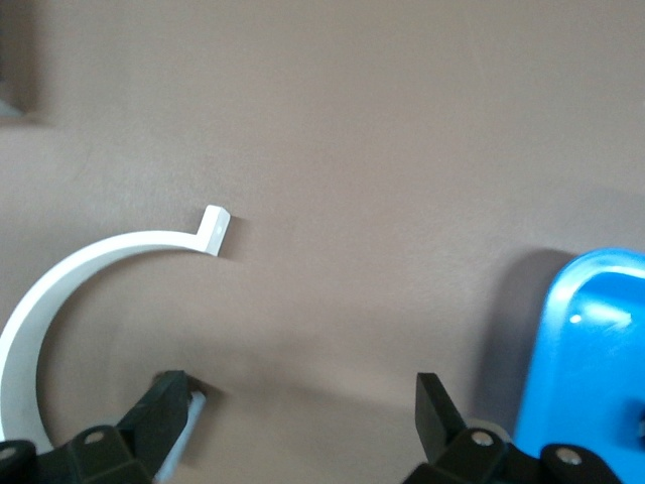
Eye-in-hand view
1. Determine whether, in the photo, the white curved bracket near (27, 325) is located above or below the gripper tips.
above
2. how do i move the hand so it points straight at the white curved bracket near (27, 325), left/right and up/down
left: 145 mm and up: 18 mm
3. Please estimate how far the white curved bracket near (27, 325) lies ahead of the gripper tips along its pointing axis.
about 39 mm
